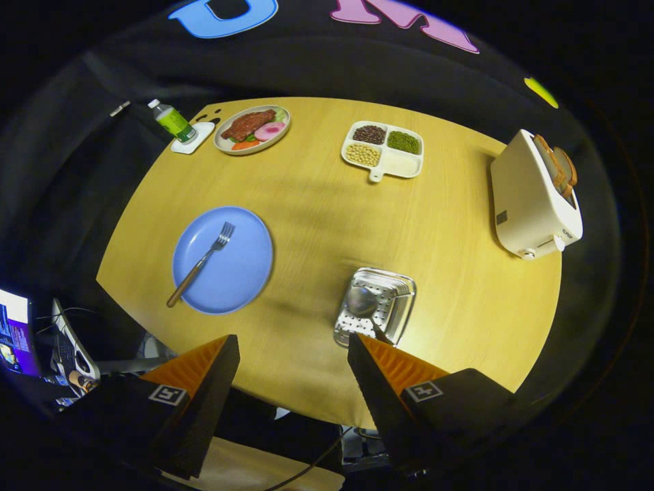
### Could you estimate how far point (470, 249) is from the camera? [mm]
319 millimetres

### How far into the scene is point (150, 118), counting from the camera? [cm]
57.4 centimetres

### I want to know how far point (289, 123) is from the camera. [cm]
44.2 centimetres

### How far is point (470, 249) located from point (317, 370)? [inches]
12.9 inches

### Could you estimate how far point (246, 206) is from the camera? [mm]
395 millimetres

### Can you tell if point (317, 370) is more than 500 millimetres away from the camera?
No

